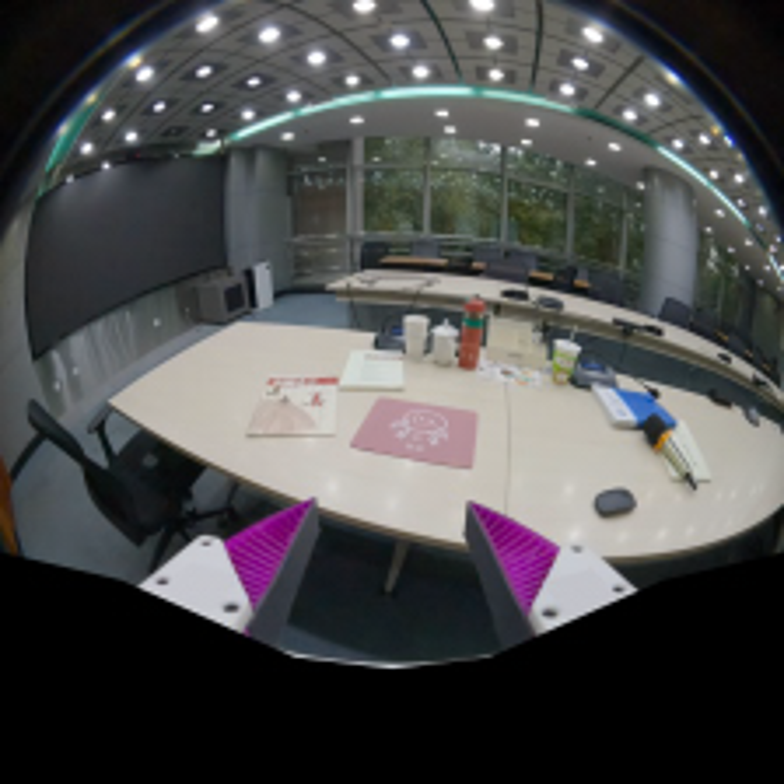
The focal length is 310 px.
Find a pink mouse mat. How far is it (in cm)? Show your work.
Position in the image: (414, 432)
Opposite edges: (365, 422), (475, 441)
Size in pixels = sqrt((475 - 365)**2 + (441 - 422)**2) = 112 px
Real size ~ 25.7 cm
Depth = focal length * real size / size in pixels = 310 * 25.7 / 112 = 71.1 cm
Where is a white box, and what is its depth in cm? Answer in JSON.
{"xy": [376, 365], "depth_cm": 96.4}
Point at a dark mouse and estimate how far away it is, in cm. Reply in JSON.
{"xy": [614, 502], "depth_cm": 44.9}
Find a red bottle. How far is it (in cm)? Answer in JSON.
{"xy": [474, 337], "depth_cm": 92.6}
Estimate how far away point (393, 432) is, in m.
0.688
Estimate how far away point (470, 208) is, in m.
4.549
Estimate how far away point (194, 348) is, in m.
1.169
